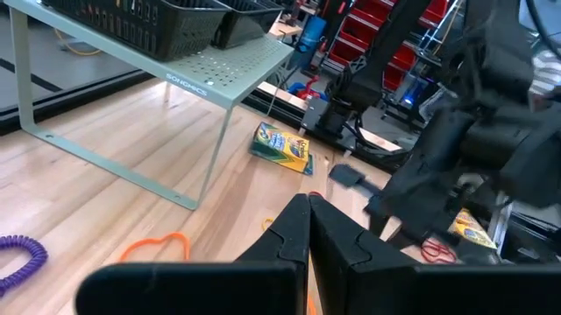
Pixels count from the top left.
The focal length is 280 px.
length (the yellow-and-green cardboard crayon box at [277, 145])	10.6 cm
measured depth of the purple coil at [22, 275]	21.7 cm
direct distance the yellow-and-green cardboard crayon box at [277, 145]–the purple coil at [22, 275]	34.7 cm
